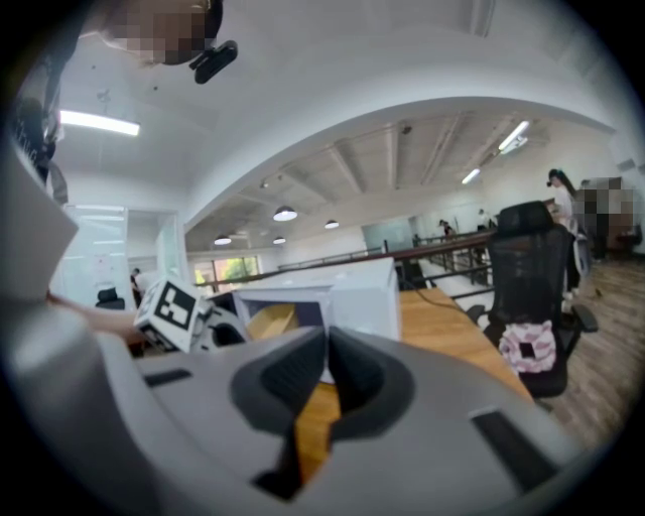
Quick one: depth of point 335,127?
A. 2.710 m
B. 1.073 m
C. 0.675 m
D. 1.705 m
B.
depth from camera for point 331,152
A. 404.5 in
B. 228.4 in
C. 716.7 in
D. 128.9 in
D.
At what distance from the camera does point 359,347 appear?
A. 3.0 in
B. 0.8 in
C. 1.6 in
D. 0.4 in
A.
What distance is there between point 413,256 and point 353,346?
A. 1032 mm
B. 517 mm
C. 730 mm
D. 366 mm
A.
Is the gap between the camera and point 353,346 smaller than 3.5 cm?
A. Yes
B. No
B.
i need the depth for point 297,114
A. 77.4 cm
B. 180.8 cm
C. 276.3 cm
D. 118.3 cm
D.
